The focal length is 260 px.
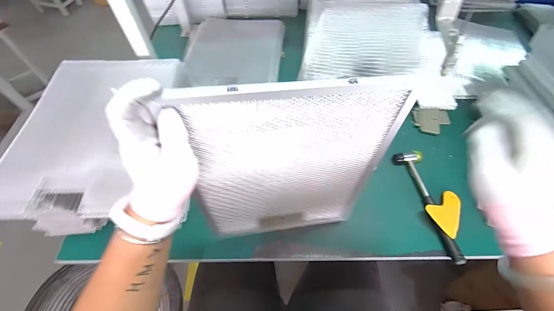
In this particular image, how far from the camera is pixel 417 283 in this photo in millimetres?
1107

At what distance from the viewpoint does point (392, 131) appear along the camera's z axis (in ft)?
0.983

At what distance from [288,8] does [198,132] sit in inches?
31.73

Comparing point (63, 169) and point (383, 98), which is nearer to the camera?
point (383, 98)

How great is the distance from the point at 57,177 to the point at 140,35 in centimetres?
34.5

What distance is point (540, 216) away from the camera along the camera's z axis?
0.254m

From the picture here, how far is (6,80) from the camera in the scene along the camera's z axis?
1.452 metres

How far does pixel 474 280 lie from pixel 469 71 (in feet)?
2.464

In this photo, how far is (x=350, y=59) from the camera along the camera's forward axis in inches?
23.85

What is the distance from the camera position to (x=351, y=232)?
668mm

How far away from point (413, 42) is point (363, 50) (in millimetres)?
112

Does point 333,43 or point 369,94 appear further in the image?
point 333,43

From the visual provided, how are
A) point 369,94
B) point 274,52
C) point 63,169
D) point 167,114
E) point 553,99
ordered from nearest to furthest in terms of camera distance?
point 167,114 → point 369,94 → point 553,99 → point 63,169 → point 274,52

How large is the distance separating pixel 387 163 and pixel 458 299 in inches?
31.78

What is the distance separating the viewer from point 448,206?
0.526m

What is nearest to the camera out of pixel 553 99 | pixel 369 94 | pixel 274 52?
pixel 369 94

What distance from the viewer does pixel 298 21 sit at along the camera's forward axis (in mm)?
919

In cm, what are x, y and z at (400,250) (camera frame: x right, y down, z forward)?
(27.1, 20.9, 56.3)

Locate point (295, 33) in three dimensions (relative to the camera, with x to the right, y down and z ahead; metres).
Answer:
(0.063, -0.423, 0.889)

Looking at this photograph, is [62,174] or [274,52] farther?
[274,52]

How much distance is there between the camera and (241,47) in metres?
0.760

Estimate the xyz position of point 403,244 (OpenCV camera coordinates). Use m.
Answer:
(0.275, 0.193, 0.559)

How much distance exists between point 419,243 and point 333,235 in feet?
0.722
